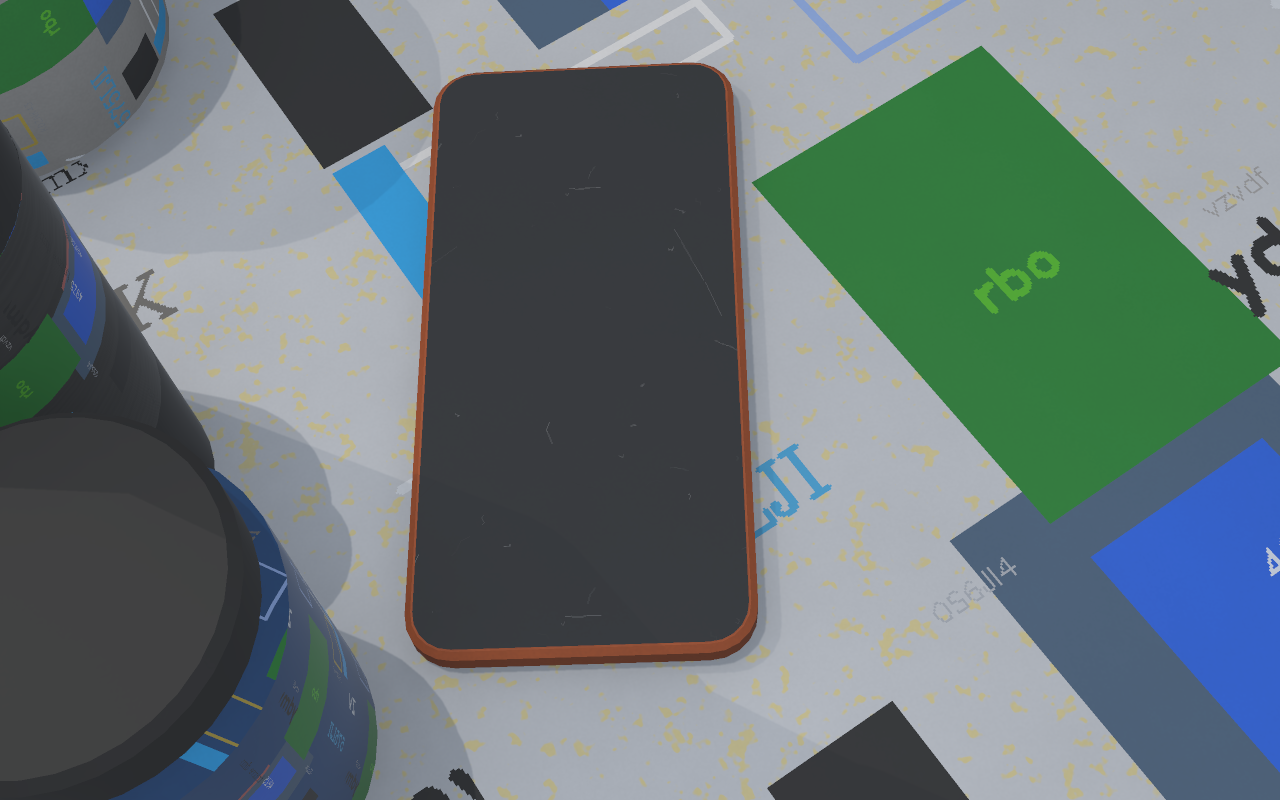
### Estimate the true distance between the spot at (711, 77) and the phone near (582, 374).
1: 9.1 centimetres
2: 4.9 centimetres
1

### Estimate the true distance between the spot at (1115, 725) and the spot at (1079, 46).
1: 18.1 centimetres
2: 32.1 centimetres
1

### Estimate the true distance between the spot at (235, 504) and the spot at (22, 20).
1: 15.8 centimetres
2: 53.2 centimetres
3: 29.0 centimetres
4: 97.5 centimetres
1

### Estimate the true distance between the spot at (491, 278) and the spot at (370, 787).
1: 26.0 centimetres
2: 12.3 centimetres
2

